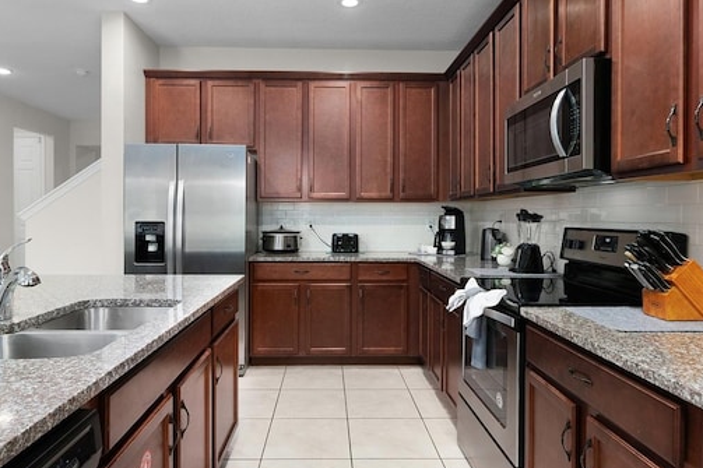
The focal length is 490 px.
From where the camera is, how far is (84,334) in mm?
1407

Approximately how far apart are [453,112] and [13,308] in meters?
3.40

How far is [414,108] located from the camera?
4350 mm

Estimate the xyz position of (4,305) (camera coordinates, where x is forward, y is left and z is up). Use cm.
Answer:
(139, 101, -21)

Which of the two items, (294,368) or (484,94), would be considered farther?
(294,368)

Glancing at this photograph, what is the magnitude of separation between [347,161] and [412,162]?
57cm

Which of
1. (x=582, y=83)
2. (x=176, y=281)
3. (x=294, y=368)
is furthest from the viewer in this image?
(x=294, y=368)

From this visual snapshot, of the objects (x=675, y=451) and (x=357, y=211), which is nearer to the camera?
(x=675, y=451)

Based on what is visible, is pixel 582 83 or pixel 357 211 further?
pixel 357 211

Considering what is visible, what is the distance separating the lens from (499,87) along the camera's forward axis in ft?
9.94

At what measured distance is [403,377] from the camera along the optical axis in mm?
3746

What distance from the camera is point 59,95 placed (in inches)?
242

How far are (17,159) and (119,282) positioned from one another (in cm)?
660

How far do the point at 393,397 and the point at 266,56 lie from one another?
3125 millimetres

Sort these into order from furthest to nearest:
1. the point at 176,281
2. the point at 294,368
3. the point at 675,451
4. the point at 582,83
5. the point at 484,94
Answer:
the point at 294,368 > the point at 484,94 > the point at 176,281 > the point at 582,83 > the point at 675,451

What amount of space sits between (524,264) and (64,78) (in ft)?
17.3

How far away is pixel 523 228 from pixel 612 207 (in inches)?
42.0

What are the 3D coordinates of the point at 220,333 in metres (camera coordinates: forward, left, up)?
(2.12, 0.57, -0.43)

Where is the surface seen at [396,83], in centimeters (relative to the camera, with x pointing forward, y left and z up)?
(434, -38, 131)

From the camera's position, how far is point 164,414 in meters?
1.34

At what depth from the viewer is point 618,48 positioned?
1.79 m

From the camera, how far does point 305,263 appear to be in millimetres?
3946

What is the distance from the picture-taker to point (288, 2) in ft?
11.6
